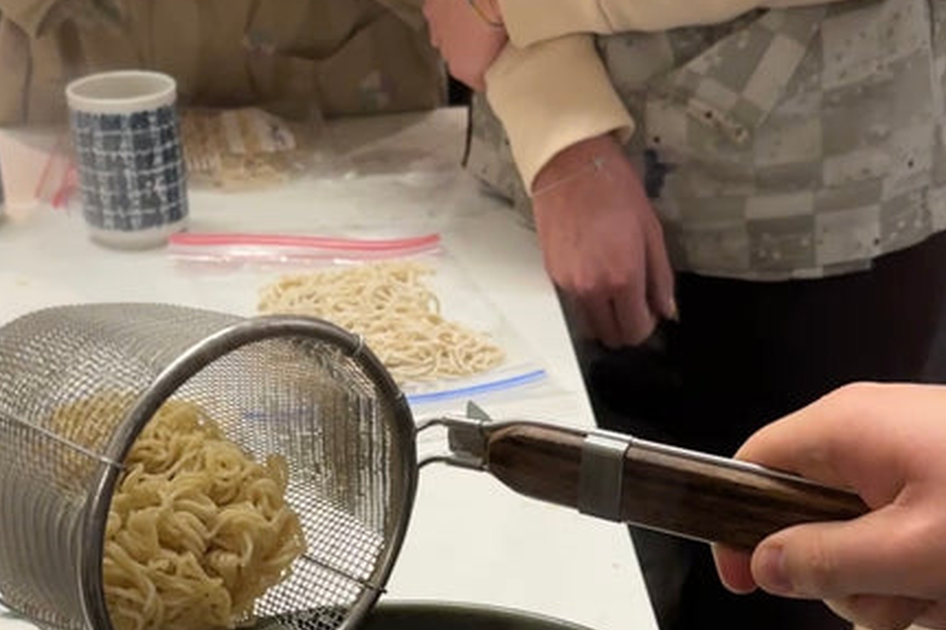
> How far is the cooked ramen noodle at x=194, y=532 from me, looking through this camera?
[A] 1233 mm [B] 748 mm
B
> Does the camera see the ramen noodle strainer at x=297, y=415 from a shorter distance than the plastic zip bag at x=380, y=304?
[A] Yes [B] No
A
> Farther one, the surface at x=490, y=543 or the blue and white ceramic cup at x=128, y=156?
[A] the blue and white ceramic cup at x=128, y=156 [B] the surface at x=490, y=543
A
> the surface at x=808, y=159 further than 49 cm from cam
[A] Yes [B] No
A
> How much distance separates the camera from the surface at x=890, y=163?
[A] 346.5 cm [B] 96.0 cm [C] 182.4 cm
B
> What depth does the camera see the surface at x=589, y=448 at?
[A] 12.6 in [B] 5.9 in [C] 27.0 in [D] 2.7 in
C
